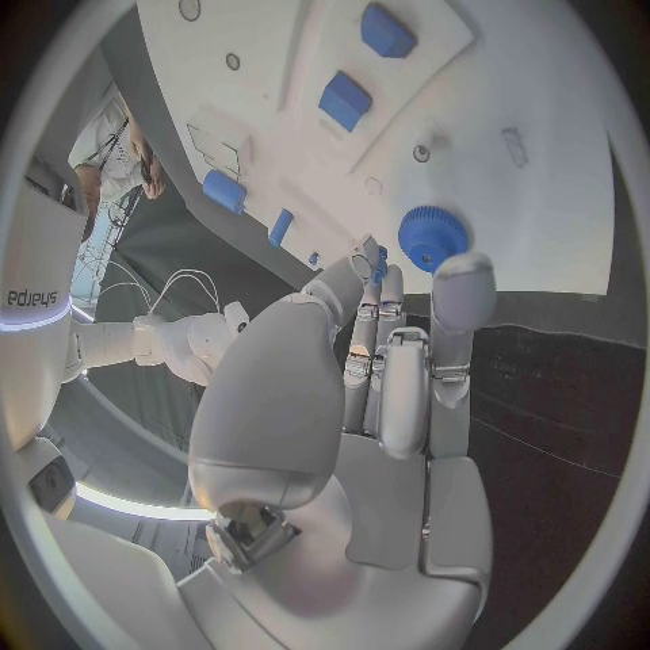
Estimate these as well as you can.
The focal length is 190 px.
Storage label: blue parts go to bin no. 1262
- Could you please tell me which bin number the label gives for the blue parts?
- Bin no. 1262
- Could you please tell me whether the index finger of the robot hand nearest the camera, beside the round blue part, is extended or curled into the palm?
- That finger is extended, pointing out towards the table.
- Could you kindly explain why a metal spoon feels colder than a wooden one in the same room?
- Metal conducts heat away from your hand faster than wood does, so it feels colder.
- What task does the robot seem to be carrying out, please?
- Handling small blue parts at a table
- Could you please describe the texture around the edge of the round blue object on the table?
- Its edge is lined with many small, evenly spaced ridges or teeth.
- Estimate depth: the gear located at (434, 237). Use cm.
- About 11.6 centimetres
